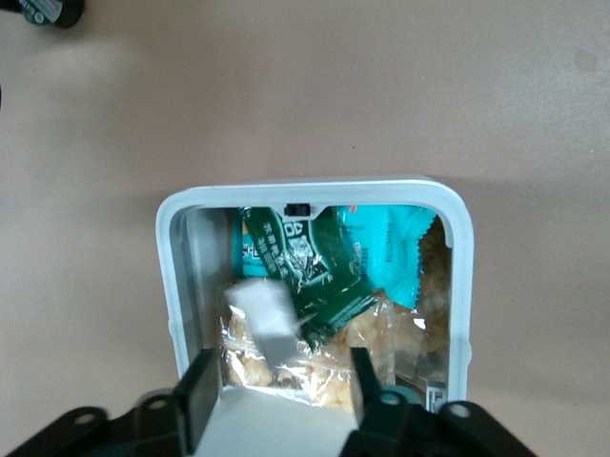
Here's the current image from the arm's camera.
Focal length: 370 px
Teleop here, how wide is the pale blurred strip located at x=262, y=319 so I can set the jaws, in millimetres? 28 millimetres.
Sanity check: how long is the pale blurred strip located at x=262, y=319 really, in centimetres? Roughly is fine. 5 centimetres.
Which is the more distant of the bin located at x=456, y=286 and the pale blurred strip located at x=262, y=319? The pale blurred strip.
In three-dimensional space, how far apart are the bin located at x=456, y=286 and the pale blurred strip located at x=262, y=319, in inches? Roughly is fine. 4 inches.
